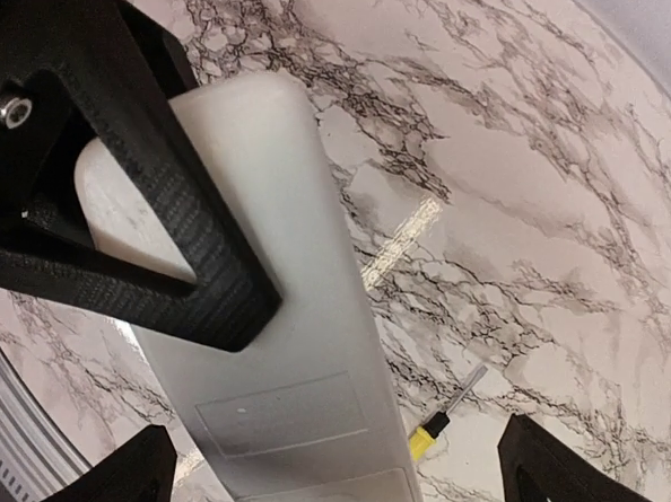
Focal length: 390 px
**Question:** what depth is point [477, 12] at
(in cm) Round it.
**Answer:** 33 cm

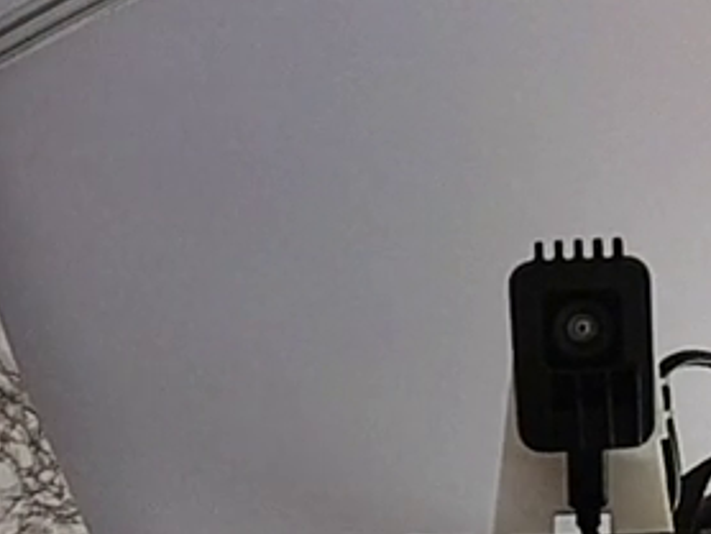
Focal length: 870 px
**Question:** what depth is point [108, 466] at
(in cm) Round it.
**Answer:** 78 cm

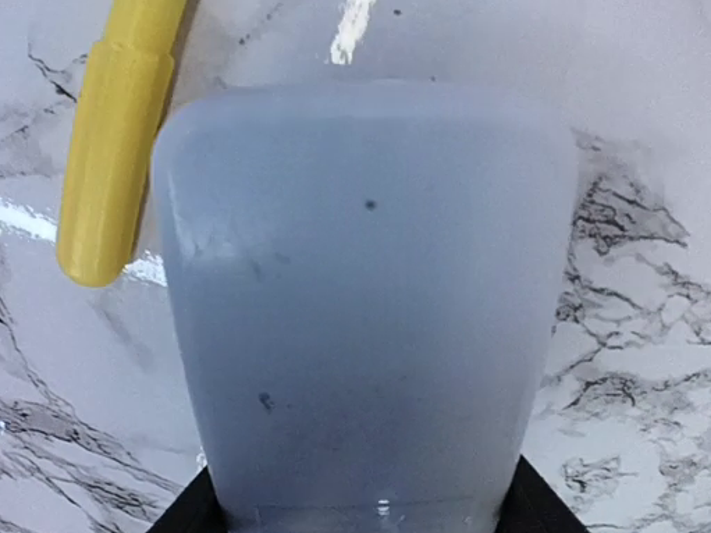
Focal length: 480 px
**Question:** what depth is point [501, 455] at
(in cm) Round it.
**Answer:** 7 cm

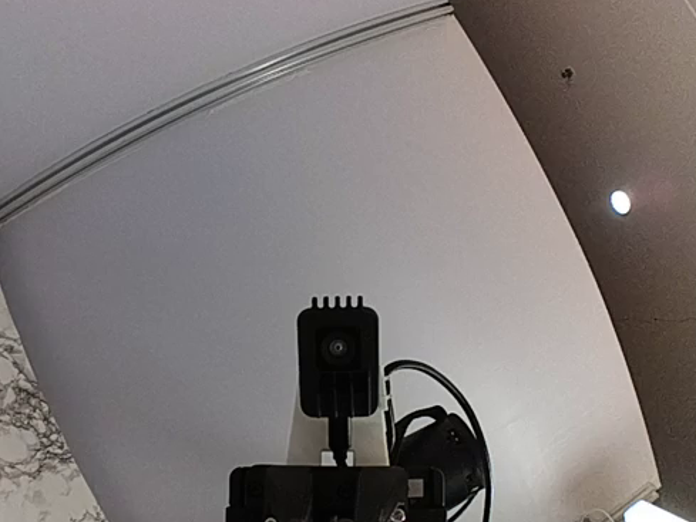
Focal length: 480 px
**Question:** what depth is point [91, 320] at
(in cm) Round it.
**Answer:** 70 cm

